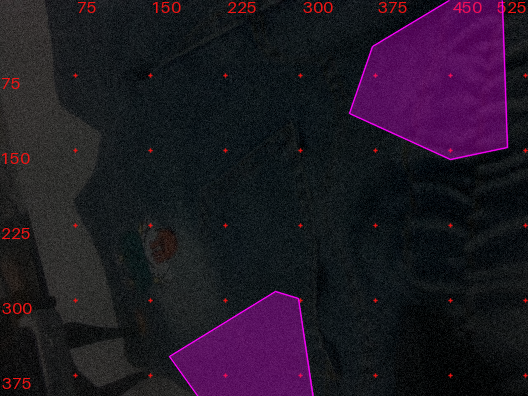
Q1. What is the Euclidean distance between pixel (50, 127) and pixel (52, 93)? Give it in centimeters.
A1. It's about 6.2 centimetres.

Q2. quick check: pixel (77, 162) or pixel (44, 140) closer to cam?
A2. Looks like pixel (77, 162).

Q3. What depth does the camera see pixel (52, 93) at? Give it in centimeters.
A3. About 58.5 centimetres from the camera.

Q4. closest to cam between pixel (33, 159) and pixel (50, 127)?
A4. Pixel (50, 127), I think.

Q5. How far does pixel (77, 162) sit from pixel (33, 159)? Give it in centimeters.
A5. Straight line: 24.9 centimetres.

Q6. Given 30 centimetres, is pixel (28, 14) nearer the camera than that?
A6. no

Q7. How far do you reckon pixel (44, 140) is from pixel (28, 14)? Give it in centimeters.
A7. ~16.5 centimetres

